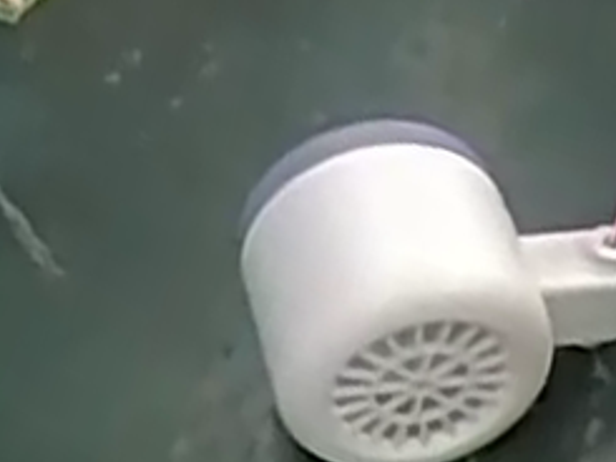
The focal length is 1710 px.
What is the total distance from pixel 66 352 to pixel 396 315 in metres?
0.107

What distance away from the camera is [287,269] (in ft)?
1.149

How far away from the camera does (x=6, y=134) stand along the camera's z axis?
1.555 ft

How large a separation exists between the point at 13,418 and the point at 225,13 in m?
0.150

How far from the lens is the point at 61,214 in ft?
1.469

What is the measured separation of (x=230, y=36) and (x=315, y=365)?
0.171 metres

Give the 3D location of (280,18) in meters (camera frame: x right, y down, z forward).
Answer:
(-0.008, -0.061, 0.490)

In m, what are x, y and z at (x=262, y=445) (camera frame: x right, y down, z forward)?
(-0.010, 0.047, 0.375)

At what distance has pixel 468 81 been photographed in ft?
1.484

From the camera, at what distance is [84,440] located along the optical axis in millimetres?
392

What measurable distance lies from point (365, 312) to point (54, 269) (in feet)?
0.401

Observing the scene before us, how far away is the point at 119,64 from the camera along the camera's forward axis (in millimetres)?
490

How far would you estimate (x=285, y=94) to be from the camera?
47.1 centimetres

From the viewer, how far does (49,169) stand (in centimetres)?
46.2

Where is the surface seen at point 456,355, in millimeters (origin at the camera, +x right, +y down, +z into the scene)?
(30, 25, 344)

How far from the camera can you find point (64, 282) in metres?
0.430
